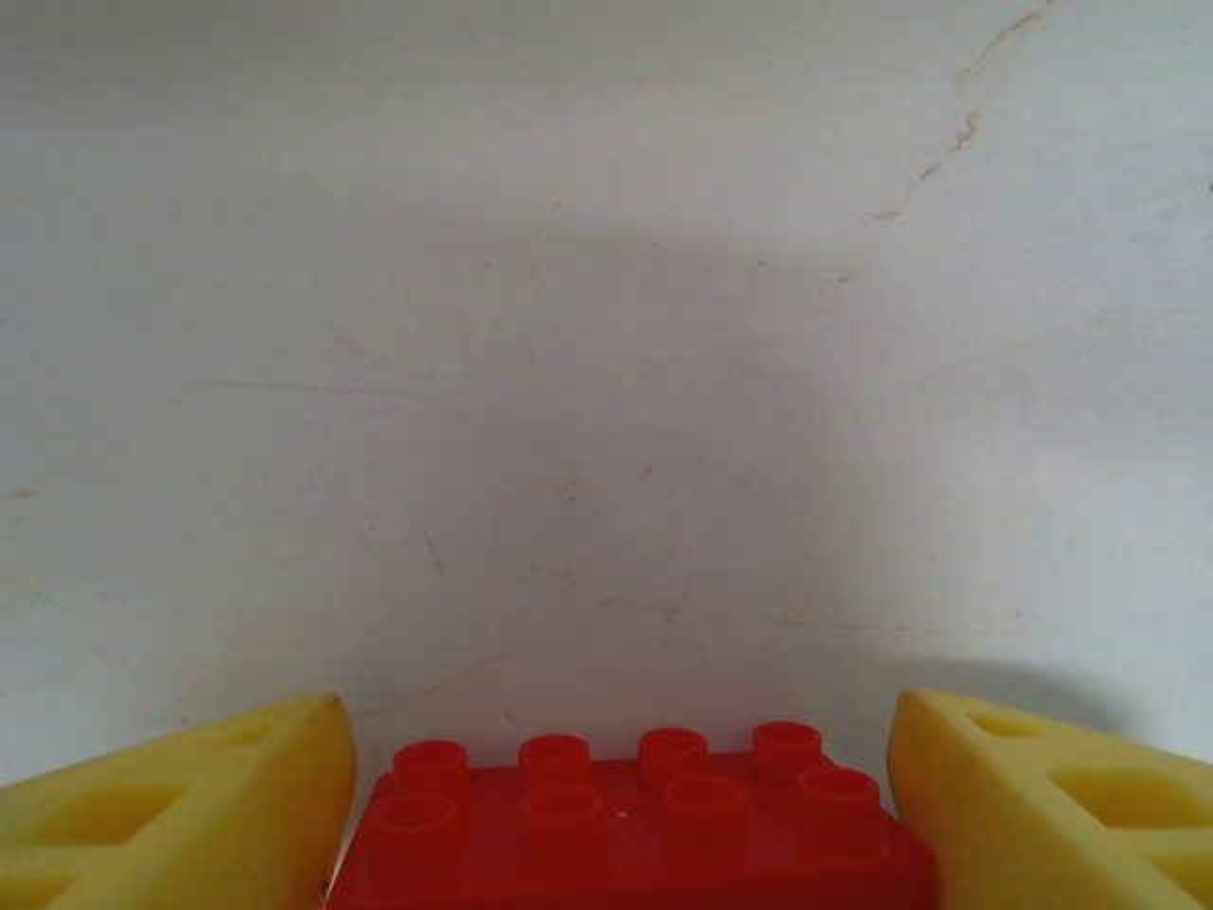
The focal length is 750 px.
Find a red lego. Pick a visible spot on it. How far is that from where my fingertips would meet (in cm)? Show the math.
Where the fingertips would meet: at (619, 731), depth ≈ 9.4 cm
Red lego: at (675, 825), depth ≈ 7.9 cm
Forward = object depth - fingertip depth = 7.9 - 9.4 = -1.5 cm
Right of the fingertips ≈ 0.6 cm
Down from the fingertips ≈ 0.5 cm
Total distance = √(forward² + right² + down²) = √((-1.5)² + 0.6² + 0.5²) = 1.7 cm
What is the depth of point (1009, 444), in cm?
11.4
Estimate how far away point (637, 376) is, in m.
0.106
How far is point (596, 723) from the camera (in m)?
0.105
